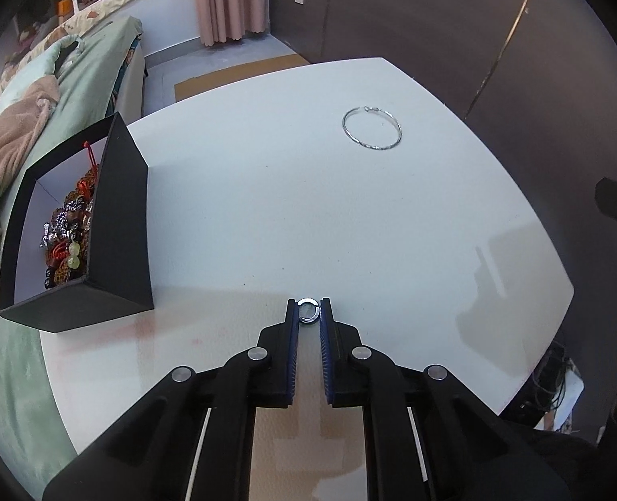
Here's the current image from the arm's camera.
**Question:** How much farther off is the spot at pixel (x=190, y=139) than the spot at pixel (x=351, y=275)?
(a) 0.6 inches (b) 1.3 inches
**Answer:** b

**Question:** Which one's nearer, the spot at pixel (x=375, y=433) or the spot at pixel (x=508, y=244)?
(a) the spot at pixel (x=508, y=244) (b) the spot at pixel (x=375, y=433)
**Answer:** b

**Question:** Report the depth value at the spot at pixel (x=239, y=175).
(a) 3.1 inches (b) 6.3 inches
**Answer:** b

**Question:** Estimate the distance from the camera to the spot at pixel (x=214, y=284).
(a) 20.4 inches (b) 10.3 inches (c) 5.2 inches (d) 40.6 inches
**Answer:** c

